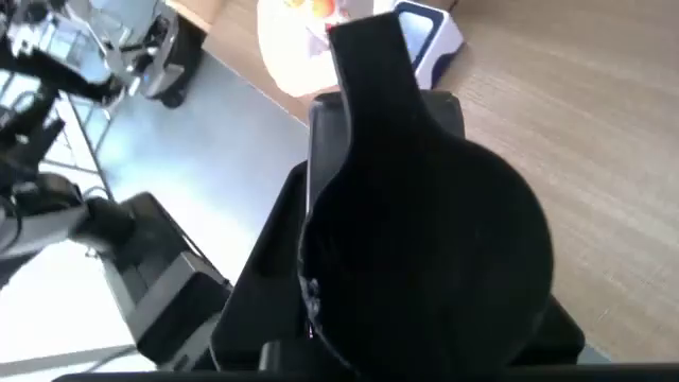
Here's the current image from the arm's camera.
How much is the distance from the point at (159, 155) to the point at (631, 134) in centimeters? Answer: 239.9 centimetres
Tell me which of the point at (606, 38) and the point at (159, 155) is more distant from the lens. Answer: the point at (159, 155)
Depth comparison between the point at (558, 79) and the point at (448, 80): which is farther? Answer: the point at (448, 80)
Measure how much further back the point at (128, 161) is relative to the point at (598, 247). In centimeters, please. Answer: 210.1 centimetres
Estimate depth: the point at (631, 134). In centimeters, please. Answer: 35.0 centimetres
